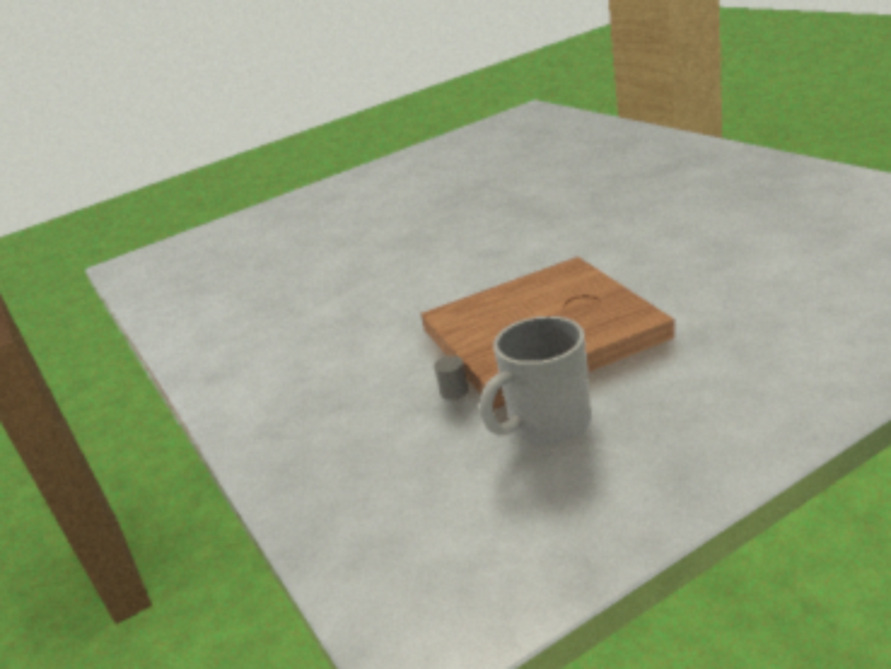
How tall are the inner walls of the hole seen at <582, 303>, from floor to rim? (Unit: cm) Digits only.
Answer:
0.3
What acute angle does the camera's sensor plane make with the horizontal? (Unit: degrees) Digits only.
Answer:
61
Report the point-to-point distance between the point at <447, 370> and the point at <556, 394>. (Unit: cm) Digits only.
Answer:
12.3
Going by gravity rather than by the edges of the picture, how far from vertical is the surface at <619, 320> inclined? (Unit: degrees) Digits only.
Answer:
90
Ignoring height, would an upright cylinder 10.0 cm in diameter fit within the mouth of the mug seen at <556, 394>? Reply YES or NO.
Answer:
NO
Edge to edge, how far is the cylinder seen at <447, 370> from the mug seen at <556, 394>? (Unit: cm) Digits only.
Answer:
5.4
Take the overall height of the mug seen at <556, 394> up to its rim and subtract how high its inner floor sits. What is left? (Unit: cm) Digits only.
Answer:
7.5
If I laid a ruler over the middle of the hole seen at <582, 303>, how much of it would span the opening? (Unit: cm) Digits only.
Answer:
3.5
